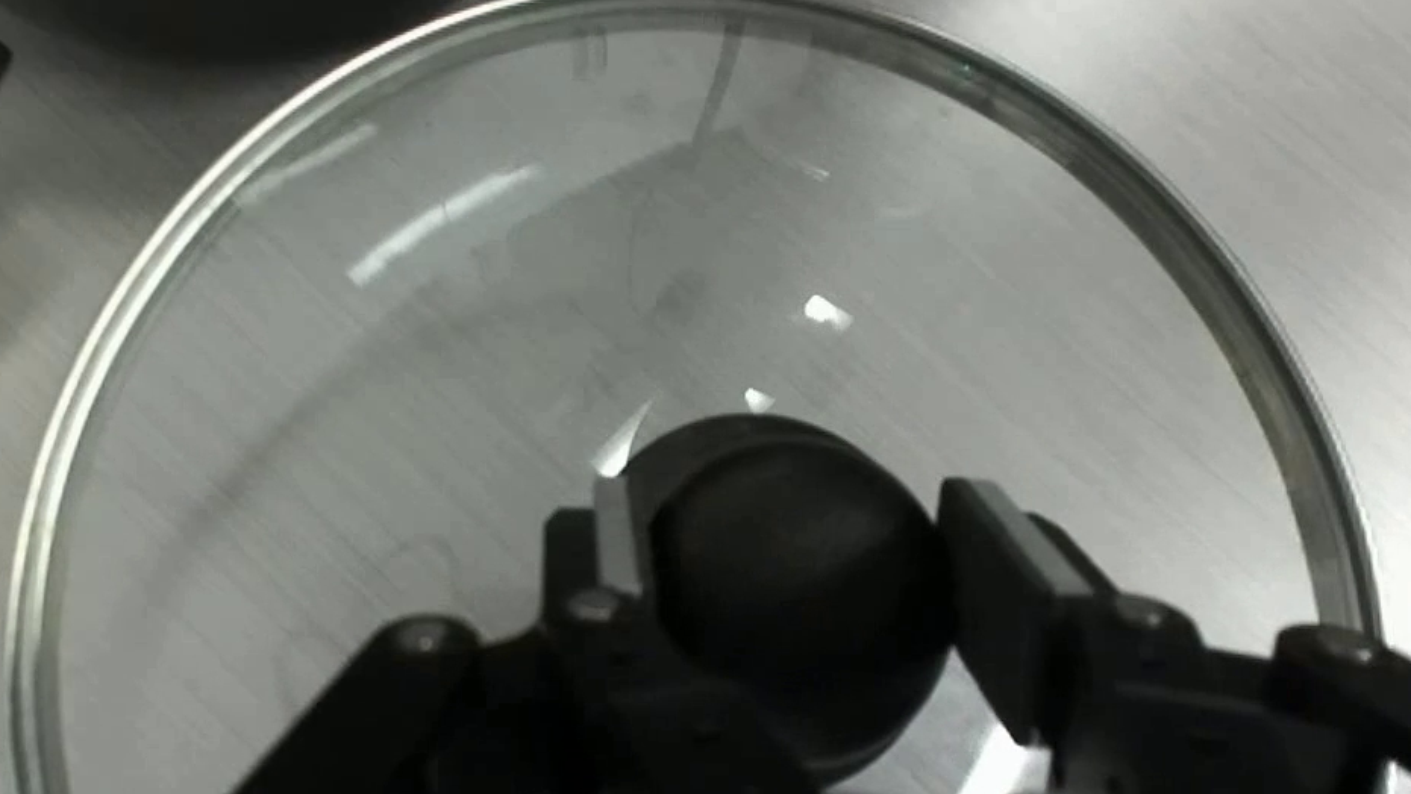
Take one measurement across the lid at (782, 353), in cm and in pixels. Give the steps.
Actual size ~ 22.4 cm
Endpoints: (20, 545), (1216, 244)
Size in pixels = sqrt((1216 - 20)**2 + (545 - 244)**2) = 1233 px
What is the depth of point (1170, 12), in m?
0.358
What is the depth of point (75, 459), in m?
0.201
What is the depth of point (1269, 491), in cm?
34.2
